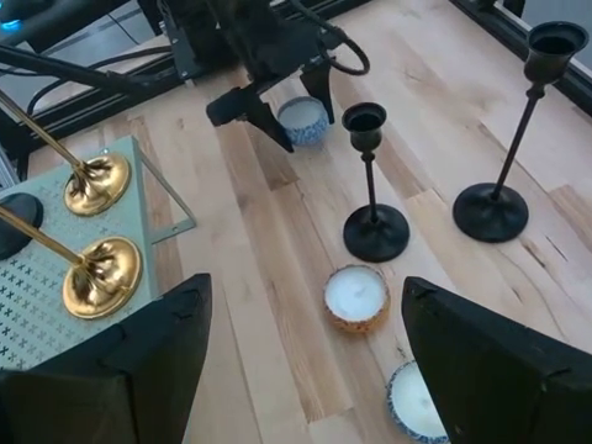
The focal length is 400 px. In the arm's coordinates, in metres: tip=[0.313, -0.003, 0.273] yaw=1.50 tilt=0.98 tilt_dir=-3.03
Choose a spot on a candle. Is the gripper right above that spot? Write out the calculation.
Candle: pixel (357, 290)
Spot straight below the gripper: (372, 427)
Gap right in the picture ≈ 0.003 m
Gap up in the picture ≈ 0.110 m
Picture right, in the arm's axes = (cos(yaw), sin(yaw)) = (cos(1.50), sin(1.50)) = (0.071, 0.997)
Picture up, in the arm's axes = (-sin(yaw), cos(yaw)) = (-0.997, 0.071)
Move = gap right × picture right + gap up × picture up = 0.003 × (0.071, 0.997) + 0.110 × (-0.997, 0.071) = (-0.109, 0.011) m
Goal = tip + move = (0.313, -0.003) + (-0.109, 0.011) = (0.204, 0.008) m
Distance to move = √((-0.109)² + 0.011²) = 0.110 m
Lined up (within 0.02 m)? 0.110 ≥ 0.02, so no
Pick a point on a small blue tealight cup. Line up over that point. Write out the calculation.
Small blue tealight cup: pixel (304, 122)
Spot straight below the gripper: (372, 427)
Gap right in the picture ≈ -0.033 m
Gap up in the picture ≈ 0.330 m
Picture right, in the arm's axes = (cos(yaw), sin(yaw)) = (cos(1.50), sin(1.50)) = (0.071, 0.997)
Picture up, in the arm's axes = (-sin(yaw), cos(yaw)) = (-0.997, 0.071)
Move = gap right × picture right + gap up × picture up = -0.033 × (0.071, 0.997) + 0.330 × (-0.997, 0.071) = (-0.331, -0.009) m
Goal = tip + move = (0.313, -0.003) + (-0.331, -0.009) = (-0.018, -0.012) m
Distance to move = √((-0.331)² + (-0.009)²) = 0.331 m
Lined up before moving (within 0.02 m)? 0.331 ≥ 0.02, so no
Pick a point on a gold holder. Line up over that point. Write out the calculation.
Gold holder: pixel (95, 186)
Spot straight below the gripper: (372, 427)
Gap right in the picture ≈ -0.201 m
Gap up in the picture ≈ 0.174 m
Picture right, in the arm's axes = (cos(yaw), sin(yaw)) = (cos(1.50), sin(1.50)) = (0.071, 0.997)
Picture up, in the arm's axes = (-sin(yaw), cos(yaw)) = (-0.997, 0.071)
Move = gap right × picture right + gap up × picture up = -0.201 × (0.071, 0.997) + 0.174 × (-0.997, 0.071) = (-0.188, -0.188) m
Goal = tip + move = (0.313, -0.003) + (-0.188, -0.188) = (0.125, -0.191) m
Distance to move = √((-0.188)² + (-0.188)²) = 0.266 m
Lined up before moving (within 0.02 m)? 0.266 ≥ 0.02, so no
